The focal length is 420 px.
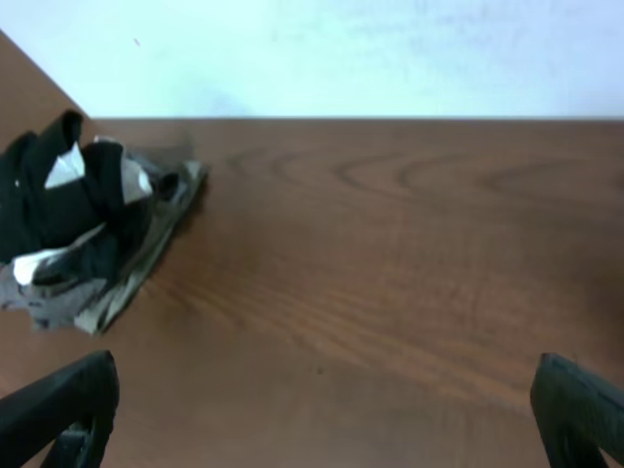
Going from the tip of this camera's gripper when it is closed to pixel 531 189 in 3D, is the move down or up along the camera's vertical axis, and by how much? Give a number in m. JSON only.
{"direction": "up", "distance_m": 0.085}

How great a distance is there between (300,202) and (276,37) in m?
0.23

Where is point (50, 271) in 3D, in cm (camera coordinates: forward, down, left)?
(55.4, 4.8, 34.0)

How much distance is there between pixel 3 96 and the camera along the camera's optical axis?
34.18 inches

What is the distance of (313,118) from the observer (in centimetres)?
68.2

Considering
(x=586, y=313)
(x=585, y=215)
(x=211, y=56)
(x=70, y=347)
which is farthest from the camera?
(x=211, y=56)

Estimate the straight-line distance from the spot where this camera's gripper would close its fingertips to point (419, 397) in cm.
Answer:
33.2

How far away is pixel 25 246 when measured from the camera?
54.5 cm

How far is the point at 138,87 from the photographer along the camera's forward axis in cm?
82.2

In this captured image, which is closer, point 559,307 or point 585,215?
point 559,307

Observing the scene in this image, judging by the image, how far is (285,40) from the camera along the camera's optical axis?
0.57m

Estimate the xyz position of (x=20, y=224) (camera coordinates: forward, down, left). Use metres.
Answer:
(0.541, -0.012, 0.370)

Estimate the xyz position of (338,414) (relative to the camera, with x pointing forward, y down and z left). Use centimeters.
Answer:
(40.9, 17.5, -2.6)

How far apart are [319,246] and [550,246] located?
10.21 inches

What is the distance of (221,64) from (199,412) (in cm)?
50.7

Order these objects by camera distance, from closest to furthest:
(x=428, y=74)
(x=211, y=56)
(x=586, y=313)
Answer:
(x=586, y=313) → (x=428, y=74) → (x=211, y=56)

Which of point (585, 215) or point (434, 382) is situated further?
point (585, 215)

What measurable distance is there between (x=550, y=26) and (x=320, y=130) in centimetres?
33.9

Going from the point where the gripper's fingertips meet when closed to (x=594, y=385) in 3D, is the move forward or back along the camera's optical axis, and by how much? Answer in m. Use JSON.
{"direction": "back", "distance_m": 0.018}

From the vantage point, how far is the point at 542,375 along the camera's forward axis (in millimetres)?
90

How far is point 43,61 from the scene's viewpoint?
0.89 meters

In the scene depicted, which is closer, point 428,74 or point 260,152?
point 428,74

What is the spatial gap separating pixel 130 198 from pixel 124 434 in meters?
0.29

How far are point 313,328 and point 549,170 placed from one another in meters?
0.32

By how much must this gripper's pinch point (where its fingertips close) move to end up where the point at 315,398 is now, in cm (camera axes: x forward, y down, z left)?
(33.2, 13.2, -0.1)

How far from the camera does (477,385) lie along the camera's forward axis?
0.38 metres

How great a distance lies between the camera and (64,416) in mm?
77
